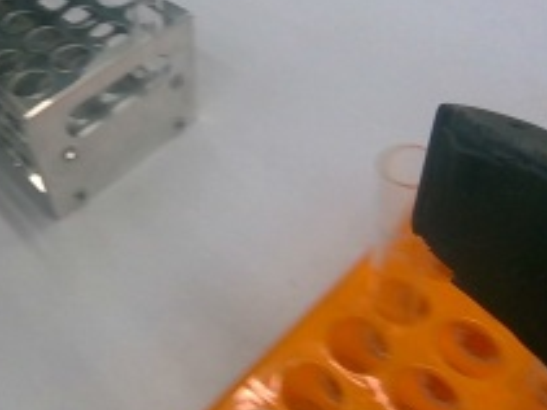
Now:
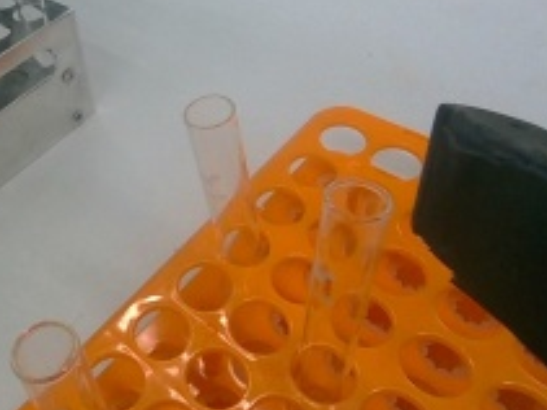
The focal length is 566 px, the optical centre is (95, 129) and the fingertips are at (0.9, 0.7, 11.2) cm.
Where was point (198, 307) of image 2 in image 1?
[352, 368]
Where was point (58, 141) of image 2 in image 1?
[157, 149]
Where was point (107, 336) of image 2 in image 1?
[245, 387]
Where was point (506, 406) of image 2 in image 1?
out of view
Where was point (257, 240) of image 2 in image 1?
[416, 296]
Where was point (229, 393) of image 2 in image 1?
out of view
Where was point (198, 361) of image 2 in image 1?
out of view
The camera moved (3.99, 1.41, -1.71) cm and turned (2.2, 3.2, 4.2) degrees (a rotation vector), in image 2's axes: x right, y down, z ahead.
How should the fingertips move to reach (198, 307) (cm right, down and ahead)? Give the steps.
Same point in image 1: (352, 368)
Lens distortion: small
Corrected for the turn = (352, 368) rotated by (-2.2, -3.2, -4.2) degrees = (336, 369)
Parallax in x = 336 - 198 = 138 px
Pixels from centre = 336 - 95 = 241 px
Depth = (focal length * move right - pixels from centre * move ahead) / parallax = (566 * 3.99 - 241 * (-1.71)) / 138 = (2258.34 - (-412.11)) / 138 = 2670.45 / 138 = 19.4 cm
Right of the camera = (x - centre x) * depth / focal length = (198 - 95) * 19.4 / 566 = 3.5 cm
Down from the camera = (y - centre y) * depth / focal length = (307 - 129) * 19.4 / 566 = 6.1 cm
Offset = (right, down, depth) - fingertips = (3.5, 6.1, 19.4) - (0.9, 0.7, 11.2) = (2.6, 5.4, 8.2) cm
Between the fingers? no
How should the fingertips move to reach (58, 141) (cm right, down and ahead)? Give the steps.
Same point in image 1: (157, 149)
Lens distortion: small
Corrected for the turn = (157, 149) rotated by (-2.2, -3.2, -4.2) degrees = (127, 167)
Parallax in x = 127 - 58 = 69 px
Pixels from centre = 127 - 95 = 32 px
Depth = (focal length * move right - pixels from centre * move ahead) / parallax = (566 * 3.99 - 32 * (-1.71)) / 69 = (2258.34 - (-54.72)) / 69 = 2313.06 / 69 = 33.5 cm
Right of the camera = (x - centre x) * depth / focal length = (58 - 95) * 33.5 / 566 = -2.2 cm
Down from the camera = (y - centre y) * depth / focal length = (141 - 129) * 33.5 / 566 = 0.7 cm
Offset = (right, down, depth) - fingertips = (-2.2, 0.7, 33.5) - (0.9, 0.7, 11.2) = (-3.1, 0.0, 22.3) cm
Between the fingers? no
